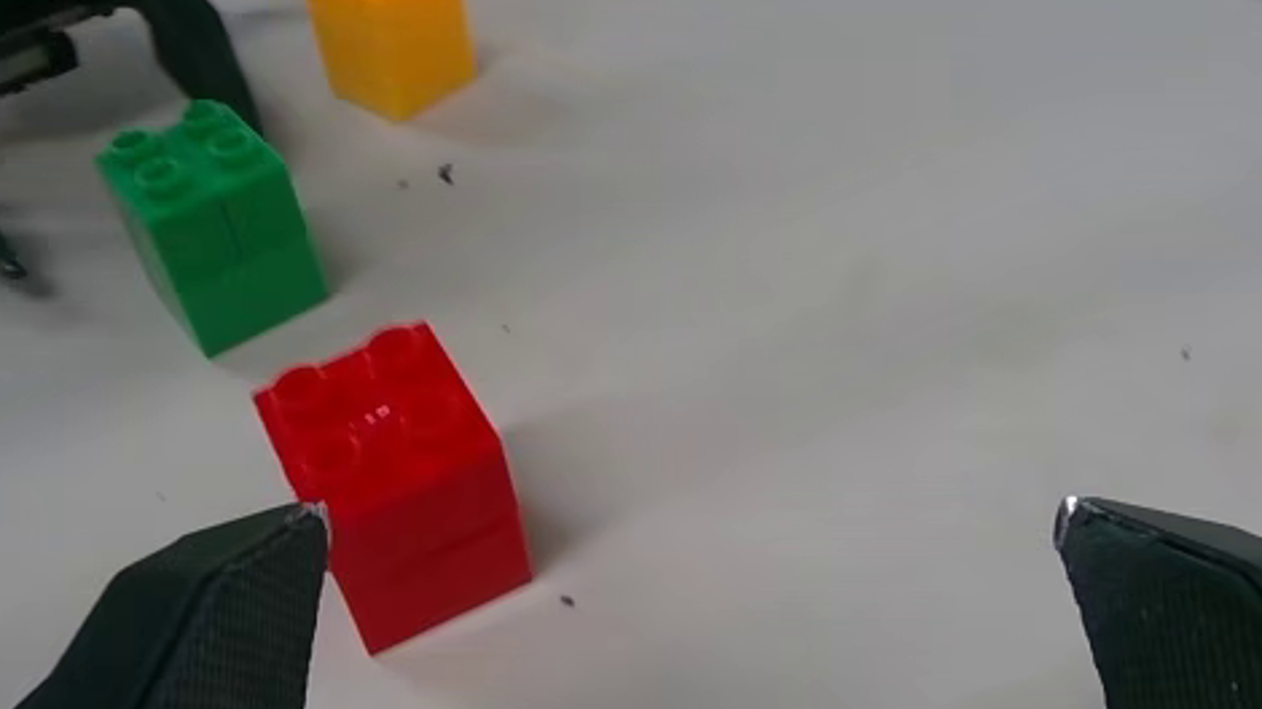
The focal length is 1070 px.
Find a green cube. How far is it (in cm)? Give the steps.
Location: (205, 192)
Opposite edges: (175, 127), (264, 328)
Apparent size = √((264 - 175)² + (328 - 127)²) = 220 px
Real size ≈ 4.5 cm
Distance from the camera = focal length · real size / apparent size = 1070 · 4.5 / 220 = 21.9 cm
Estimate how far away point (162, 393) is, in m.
0.218
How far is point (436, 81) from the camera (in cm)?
28.7
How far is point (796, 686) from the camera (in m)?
0.156
